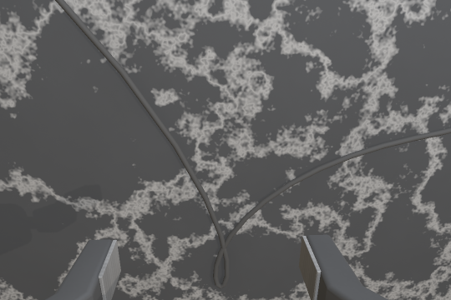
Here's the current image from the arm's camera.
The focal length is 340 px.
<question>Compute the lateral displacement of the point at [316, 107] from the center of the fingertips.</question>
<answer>right 8.2 cm</answer>
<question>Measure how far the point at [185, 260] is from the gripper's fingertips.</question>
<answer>19.4 cm</answer>
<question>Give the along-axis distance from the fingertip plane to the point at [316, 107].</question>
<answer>14.7 cm</answer>
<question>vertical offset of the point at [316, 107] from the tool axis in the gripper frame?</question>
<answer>up 1.4 cm</answer>
